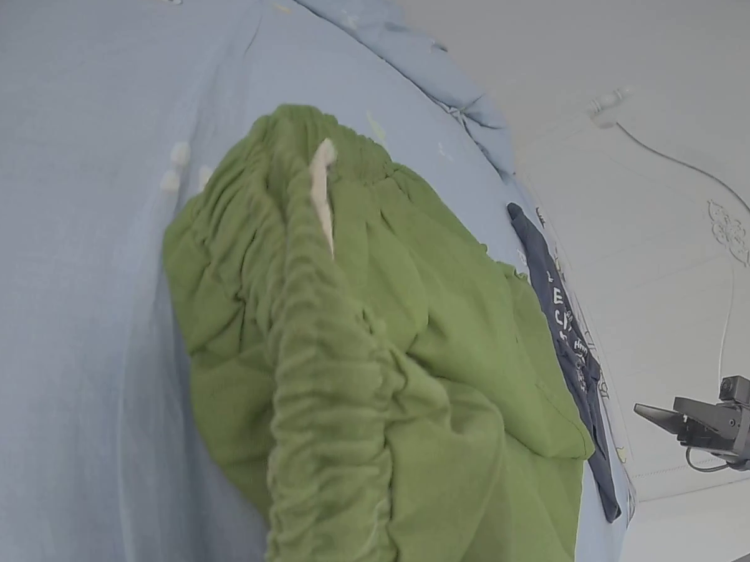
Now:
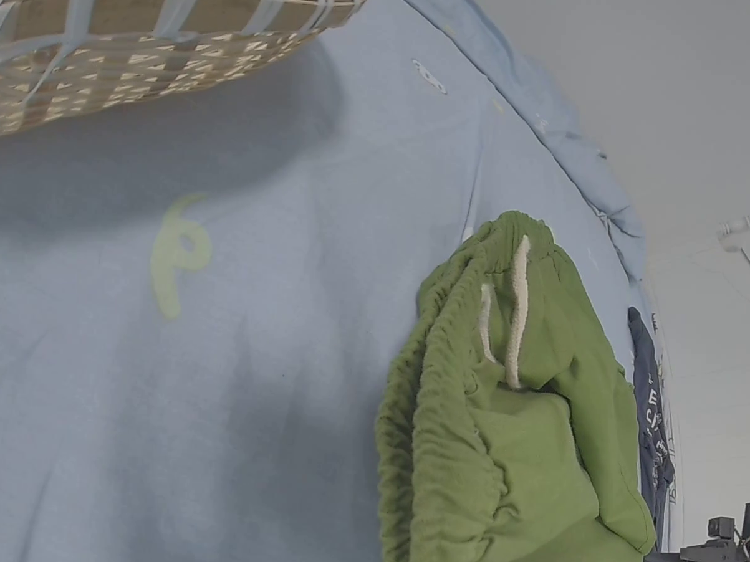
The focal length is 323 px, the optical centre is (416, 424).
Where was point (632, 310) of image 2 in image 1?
[512, 207]
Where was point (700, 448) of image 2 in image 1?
[618, 334]
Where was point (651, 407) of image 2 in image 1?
[558, 308]
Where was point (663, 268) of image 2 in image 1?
[535, 159]
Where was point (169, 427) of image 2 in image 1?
out of view
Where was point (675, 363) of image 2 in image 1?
[571, 253]
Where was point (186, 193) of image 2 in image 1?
out of view
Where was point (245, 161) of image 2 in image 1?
out of view
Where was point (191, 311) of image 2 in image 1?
out of view
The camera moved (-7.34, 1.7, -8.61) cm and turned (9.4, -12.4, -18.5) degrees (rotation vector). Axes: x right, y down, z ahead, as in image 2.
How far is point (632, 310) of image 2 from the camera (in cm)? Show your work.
Same point in image 1: (512, 207)
Lens distortion: too large to triangulate
Estimated depth ≈ 64.8 cm
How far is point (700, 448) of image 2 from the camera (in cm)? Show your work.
Same point in image 1: (618, 334)
Lens distortion: too large to triangulate
Estimated depth ≈ 78.6 cm
